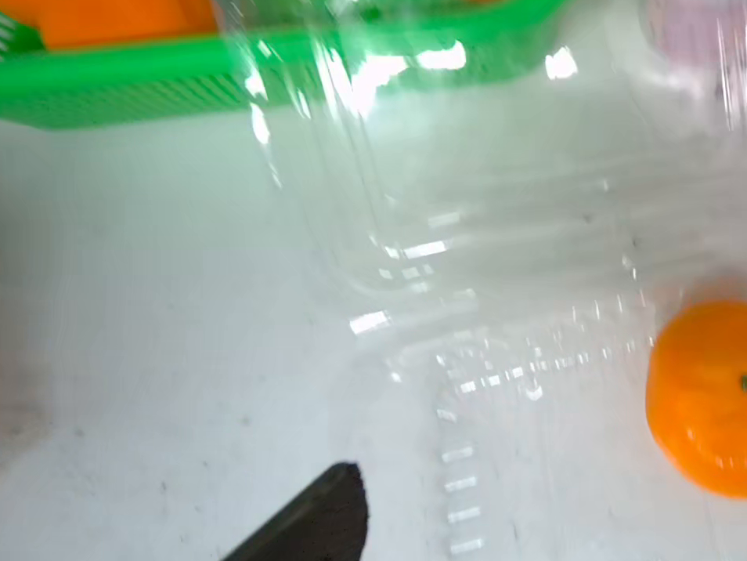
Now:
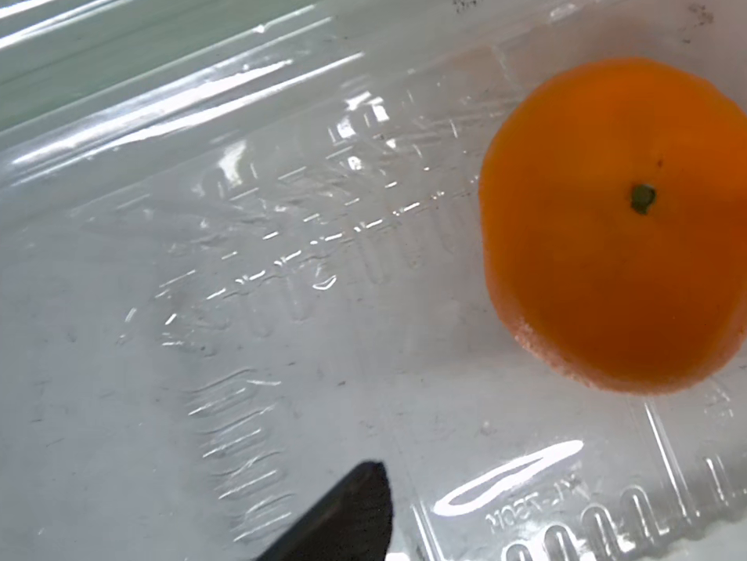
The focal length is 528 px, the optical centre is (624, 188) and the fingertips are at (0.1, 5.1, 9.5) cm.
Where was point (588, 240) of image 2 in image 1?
[715, 400]
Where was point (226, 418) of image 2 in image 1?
[456, 468]
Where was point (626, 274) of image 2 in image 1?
[733, 423]
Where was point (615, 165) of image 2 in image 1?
[732, 362]
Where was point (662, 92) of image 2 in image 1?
out of view
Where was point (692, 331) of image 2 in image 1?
out of view
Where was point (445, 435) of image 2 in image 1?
[586, 512]
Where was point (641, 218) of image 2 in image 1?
[744, 394]
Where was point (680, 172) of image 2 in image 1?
out of view
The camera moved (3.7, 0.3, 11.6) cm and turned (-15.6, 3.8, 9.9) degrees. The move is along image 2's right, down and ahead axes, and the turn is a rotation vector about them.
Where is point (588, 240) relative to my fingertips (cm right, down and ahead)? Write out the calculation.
Match in image 1: (715, 400)
Lens distortion: small
Corrected for the turn = (715, 400) rotated by (15.6, -3.8, -9.9) degrees = (695, 231)
Disparity in x = 695 - 588 = 107 px
Pixels from centre = 695 - 624 = 71 px
Depth = (focal length * move right - pixels from centre * move ahead) / disparity = (528 * 3.7 - 71 * 11.6) / 107 = (1953.6 - 823.6) / 107 = 1130 / 107 = 10.6 cm
Right of the camera = (x - centre x) * depth / focal length = (588 - 624) * 10.6 / 528 = -0.7 cm
Down from the camera = (y - centre y) * depth / focal length = (240 - 188) * 10.6 / 528 = 1.0 cm
From the fingertips = (right, down, depth) - fingertips = (-0.7, 1.0, 10.6) - (0.1, 5.1, 9.5) = (-0.8, -4.1, 1.1) cm
Would the fingertips close on that exact spot? no
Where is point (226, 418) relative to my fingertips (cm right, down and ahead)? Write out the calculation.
Match in image 1: (456, 468)
Lens distortion: small
Corrected for the turn = (456, 468) rotated by (15.6, -3.8, -9.9) degrees = (471, 332)
Disparity in x = 471 - 226 = 245 px
Pixels from centre = 471 - 624 = -153 px
Depth = (focal length * move right - pixels from centre * move ahead) / disparity = (528 * 3.7 - (-153) * 11.6) / 245 = (1953.6 - (-1774.8)) / 245 = 3728.4 / 245 = 15.2 cm
Right of the camera ≈ -11.5 cm
Down from the camera ≈ 6.2 cm
From the fingertips = (right, down, depth) - fingertips = (-11.5, 6.2, 15.2) - (0.1, 5.1, 9.5) = (-11.6, 1.1, 5.7) cm
Would the fingertips close on that exact spot? no
